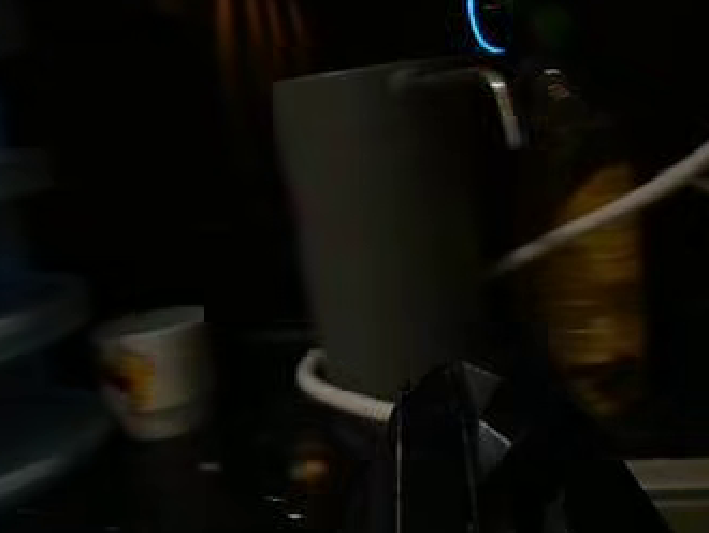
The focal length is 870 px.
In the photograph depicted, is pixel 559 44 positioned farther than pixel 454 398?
Yes

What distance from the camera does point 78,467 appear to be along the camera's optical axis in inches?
23.53

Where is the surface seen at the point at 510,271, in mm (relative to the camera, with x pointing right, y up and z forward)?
(101, -3, 561)

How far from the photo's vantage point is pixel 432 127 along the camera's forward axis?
0.505 metres

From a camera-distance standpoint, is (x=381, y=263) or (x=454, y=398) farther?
(x=381, y=263)

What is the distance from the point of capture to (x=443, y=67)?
489 millimetres

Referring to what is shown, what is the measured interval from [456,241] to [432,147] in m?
0.059

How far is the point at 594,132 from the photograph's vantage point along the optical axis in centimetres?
52.8

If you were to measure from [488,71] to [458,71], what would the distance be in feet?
0.066

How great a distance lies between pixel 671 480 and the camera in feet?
1.622

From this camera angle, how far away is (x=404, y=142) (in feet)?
1.654

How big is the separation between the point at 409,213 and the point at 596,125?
12.8 centimetres

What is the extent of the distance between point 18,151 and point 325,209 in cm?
20.3

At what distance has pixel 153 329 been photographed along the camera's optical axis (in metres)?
0.628

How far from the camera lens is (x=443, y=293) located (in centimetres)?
52.6

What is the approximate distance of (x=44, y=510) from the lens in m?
0.540

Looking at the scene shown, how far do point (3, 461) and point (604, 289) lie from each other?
40.2 cm

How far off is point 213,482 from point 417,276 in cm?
17.8

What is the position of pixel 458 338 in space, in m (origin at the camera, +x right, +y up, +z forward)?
(0.064, -0.044, 0.534)

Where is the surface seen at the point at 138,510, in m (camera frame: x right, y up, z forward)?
(-0.126, -0.142, 0.519)

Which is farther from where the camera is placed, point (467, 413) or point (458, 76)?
point (458, 76)
